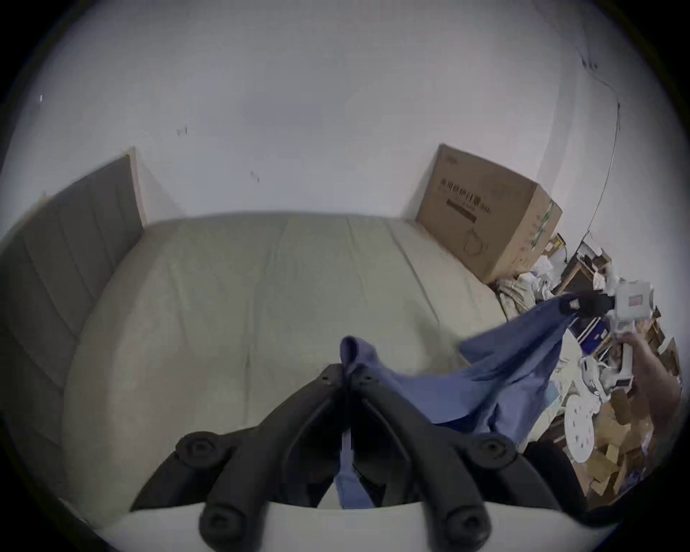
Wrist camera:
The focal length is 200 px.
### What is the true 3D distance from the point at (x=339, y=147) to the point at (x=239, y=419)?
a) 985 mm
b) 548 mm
a)

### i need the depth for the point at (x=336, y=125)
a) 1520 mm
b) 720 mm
b)

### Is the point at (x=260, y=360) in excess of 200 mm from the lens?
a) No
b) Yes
b)

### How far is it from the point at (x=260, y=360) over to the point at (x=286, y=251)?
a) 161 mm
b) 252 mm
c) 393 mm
c)

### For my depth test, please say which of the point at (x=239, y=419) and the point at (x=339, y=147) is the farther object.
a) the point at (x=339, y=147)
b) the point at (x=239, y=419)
a)

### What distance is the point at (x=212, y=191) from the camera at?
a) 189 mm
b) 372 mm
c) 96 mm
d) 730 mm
d)

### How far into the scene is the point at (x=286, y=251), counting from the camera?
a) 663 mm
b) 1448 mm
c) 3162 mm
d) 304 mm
a)

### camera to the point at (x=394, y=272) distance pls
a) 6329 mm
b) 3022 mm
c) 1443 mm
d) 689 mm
d)

